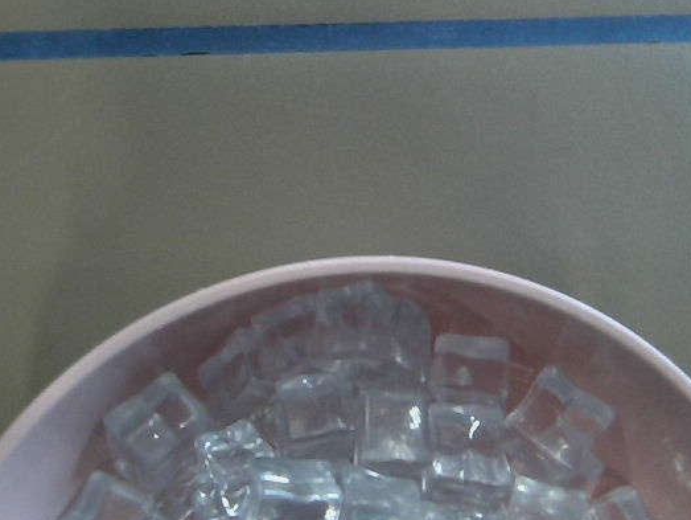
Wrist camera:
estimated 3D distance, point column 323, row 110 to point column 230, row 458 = 125 millimetres
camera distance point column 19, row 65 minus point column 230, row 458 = 33 millimetres
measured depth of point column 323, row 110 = 225 millimetres
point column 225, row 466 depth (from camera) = 179 millimetres
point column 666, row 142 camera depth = 238 millimetres
